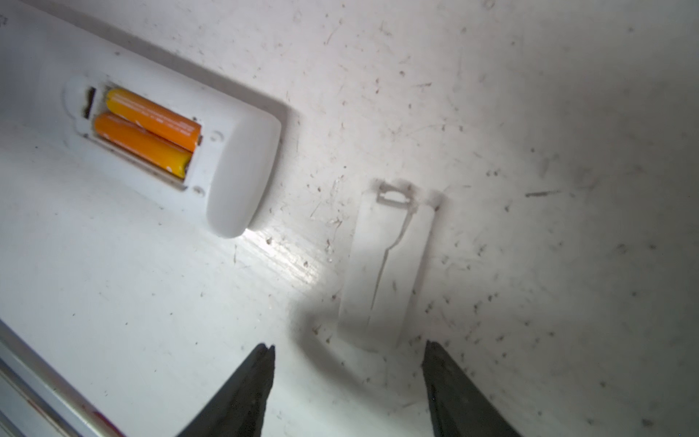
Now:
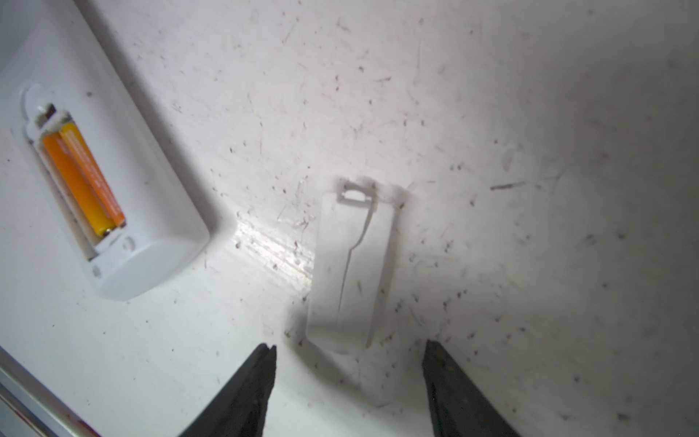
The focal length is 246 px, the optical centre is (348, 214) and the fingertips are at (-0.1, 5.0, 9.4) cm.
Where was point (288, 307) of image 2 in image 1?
[317, 305]
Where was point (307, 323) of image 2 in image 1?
[337, 320]
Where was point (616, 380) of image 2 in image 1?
[641, 387]
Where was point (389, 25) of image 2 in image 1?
[431, 32]
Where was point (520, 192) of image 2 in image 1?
[554, 200]
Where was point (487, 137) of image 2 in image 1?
[524, 145]
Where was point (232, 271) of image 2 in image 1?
[262, 266]
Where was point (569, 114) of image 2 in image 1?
[605, 127]
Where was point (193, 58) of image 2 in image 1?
[232, 54]
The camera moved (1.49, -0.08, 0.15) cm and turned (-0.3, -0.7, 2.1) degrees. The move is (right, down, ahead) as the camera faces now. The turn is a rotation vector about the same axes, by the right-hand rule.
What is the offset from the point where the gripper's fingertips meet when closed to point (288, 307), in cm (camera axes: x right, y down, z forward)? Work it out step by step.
Same point in image 1: (317, 305)
Lens distortion: small
Corrected for the turn = (317, 305) rotated by (0.3, 0.7, -2.1) degrees = (323, 304)
Shift in x = 323 - 288 = 35 px
Pixels from centre = 323 - 348 = -25 px
Depth = (focal length × move right - pixels from centre × move ahead) / shift = (246 × 1.49 - (-25) × 0.15) / 35 = (366.54 - (-3.75)) / 35 = 370.29 / 35 = 10.6 cm
Right of the camera ≈ -2.6 cm
Down from the camera ≈ 3.8 cm
Offset = (right, down, depth) - fingertips = (-2.6, 3.8, 10.6) - (-0.1, 5.0, 9.4) = (-2.5, -1.2, 1.2) cm
Is that point where the fingertips would close? no
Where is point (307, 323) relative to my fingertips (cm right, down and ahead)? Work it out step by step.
Same point in image 1: (337, 320)
Lens distortion: small
Corrected for the turn = (337, 320) rotated by (0.3, 0.7, -2.1) degrees = (344, 319)
Shift in x = 344 - 307 = 37 px
Pixels from centre = 344 - 348 = -4 px
Depth = (focal length × move right - pixels from centre × move ahead) / shift = (246 × 1.49 - (-4) × 0.15) / 37 = (366.54 - (-0.6)) / 37 = 367.14 / 37 = 9.9 cm
Right of the camera ≈ -1.7 cm
Down from the camera ≈ 4.1 cm
Offset = (right, down, depth) - fingertips = (-1.7, 4.1, 9.9) - (-0.1, 5.0, 9.4) = (-1.6, -0.9, 0.5) cm
Is that point where the fingertips would close? maybe
